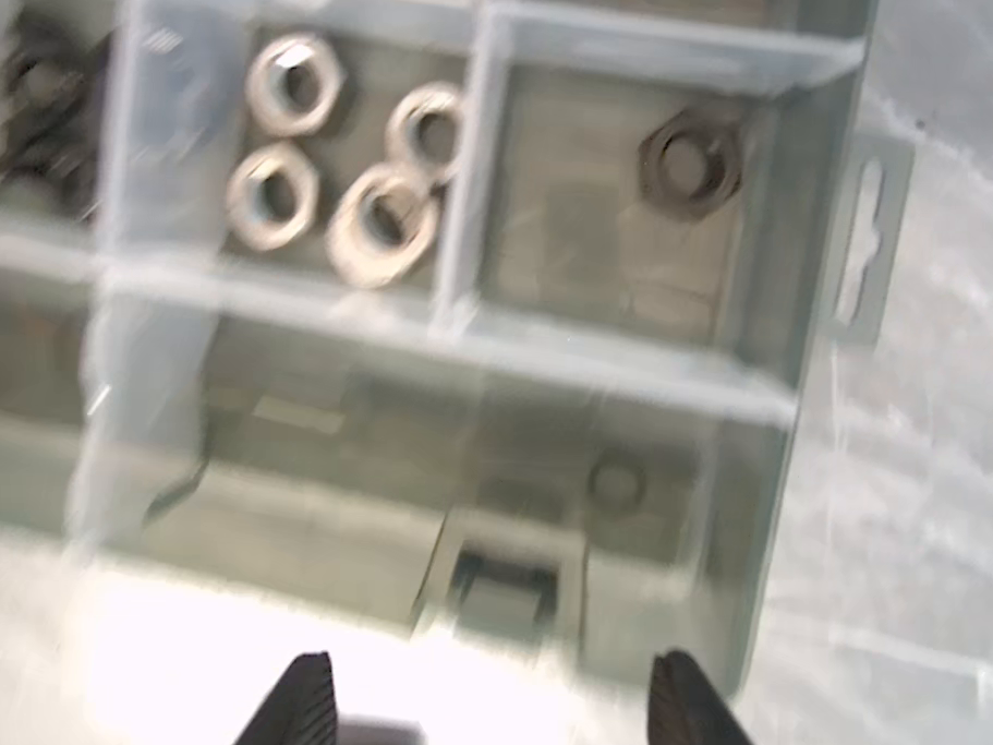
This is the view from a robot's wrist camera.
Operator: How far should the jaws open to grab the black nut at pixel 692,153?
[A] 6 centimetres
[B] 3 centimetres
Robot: [B] 3 centimetres
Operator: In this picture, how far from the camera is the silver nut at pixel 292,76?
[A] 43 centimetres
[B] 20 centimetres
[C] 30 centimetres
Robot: [B] 20 centimetres
